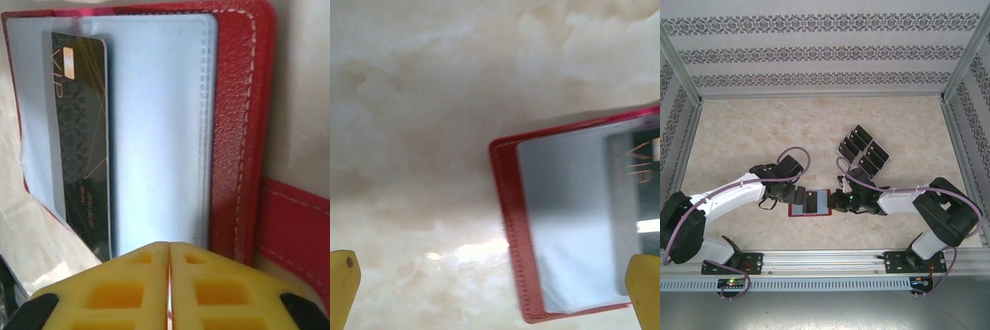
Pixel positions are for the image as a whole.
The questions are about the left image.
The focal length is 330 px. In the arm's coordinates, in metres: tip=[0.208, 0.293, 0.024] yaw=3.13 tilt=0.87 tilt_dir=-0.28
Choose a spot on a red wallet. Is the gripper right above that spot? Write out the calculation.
Red wallet: pixel (240, 113)
Going straight down, the gripper lands at: (205, 238)
Gap right in the picture ≈ 0.015 m
Gap up in the picture ≈ 0.042 m
Picture right, in the arm's axes = (cos(yaw), sin(yaw)) = (cos(3.13), sin(3.13)) = (-1.000, 0.012)
Picture up, in the arm's axes = (-sin(yaw), cos(yaw)) = (-0.012, -1.000)
Move = gap right × picture right + gap up × picture up = 0.015 × (-1.000, 0.012) + 0.042 × (-0.012, -1.000) = (-0.016, -0.042) m
New position = tip + move = (0.208, 0.293) + (-0.016, -0.042) = (0.192, 0.251) m
Distance to move = √((-0.016)² + (-0.042)²) = 0.045 m
Lined up (within 0.02 m)? 0.045 ≥ 0.02, so no
